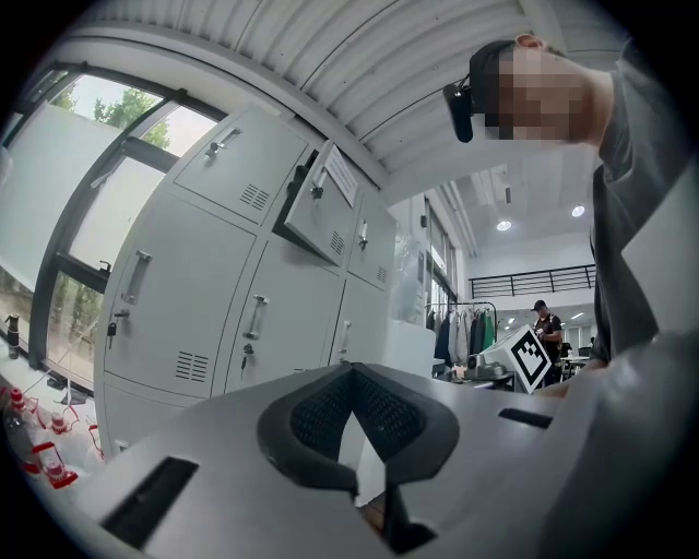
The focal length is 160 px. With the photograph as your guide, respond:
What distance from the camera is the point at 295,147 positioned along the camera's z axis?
0.503 m

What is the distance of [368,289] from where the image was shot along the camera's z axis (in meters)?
0.681

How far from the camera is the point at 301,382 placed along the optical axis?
0.080 m

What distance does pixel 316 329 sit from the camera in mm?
493

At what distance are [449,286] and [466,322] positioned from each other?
2572mm

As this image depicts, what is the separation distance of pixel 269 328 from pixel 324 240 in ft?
0.998

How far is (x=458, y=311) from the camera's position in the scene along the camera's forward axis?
218.2cm

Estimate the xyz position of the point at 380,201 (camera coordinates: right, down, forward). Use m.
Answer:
(0.360, -0.849, 1.677)

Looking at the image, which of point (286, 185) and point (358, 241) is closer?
point (286, 185)

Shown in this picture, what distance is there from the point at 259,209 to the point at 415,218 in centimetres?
238.9

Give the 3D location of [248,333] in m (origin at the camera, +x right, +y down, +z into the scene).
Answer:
(-0.241, 0.132, 0.359)

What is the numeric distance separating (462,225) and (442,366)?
4.893m

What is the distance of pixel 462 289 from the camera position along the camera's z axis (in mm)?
4850

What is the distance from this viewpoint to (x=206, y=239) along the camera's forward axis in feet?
1.029

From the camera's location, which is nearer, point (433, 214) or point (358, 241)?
point (358, 241)

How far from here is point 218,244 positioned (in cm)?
33.3
